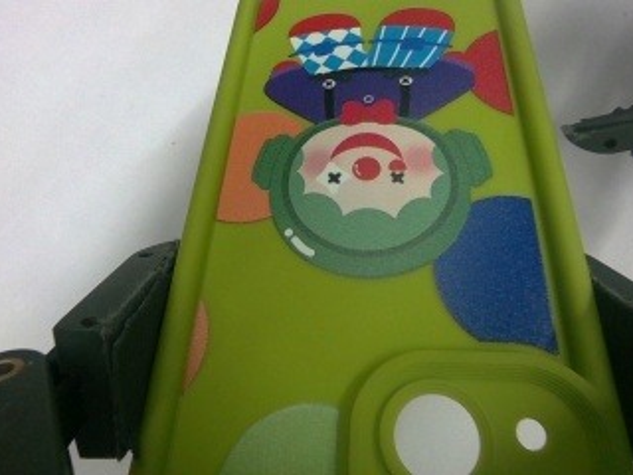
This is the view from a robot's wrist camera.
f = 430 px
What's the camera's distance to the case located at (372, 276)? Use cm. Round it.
roughly 7 cm
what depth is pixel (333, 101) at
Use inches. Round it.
roughly 3 in
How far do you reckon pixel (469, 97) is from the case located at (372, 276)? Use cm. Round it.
roughly 4 cm
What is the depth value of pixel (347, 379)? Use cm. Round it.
roughly 6 cm
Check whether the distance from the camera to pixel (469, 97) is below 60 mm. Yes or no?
no
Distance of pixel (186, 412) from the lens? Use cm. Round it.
roughly 6 cm
